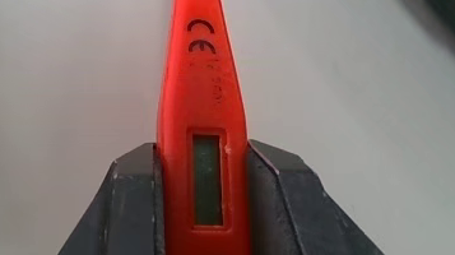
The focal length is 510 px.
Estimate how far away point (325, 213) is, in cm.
7.1
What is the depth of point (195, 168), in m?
0.088
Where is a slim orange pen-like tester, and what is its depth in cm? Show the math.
Location: (196, 145)
Edges: (157, 147), (246, 144)
Size in pixels = sqrt((246 - 157)^2 + (147 - 144)^2) = 89 px
True size ≈ 1.6 cm
Distance = focal length * true size / size in pixels = 510 * 1.6 / 89 = 9.2 cm
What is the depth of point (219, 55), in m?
0.097
